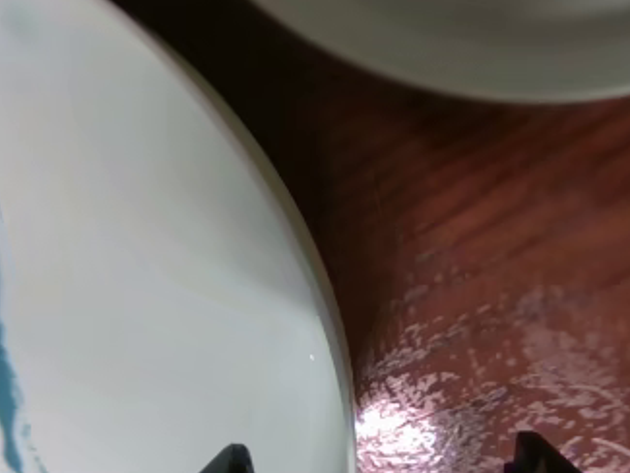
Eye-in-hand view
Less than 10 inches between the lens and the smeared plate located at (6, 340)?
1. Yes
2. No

1

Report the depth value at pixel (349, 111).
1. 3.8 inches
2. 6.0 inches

2

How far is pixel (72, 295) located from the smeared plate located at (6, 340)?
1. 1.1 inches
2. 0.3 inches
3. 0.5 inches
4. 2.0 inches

1

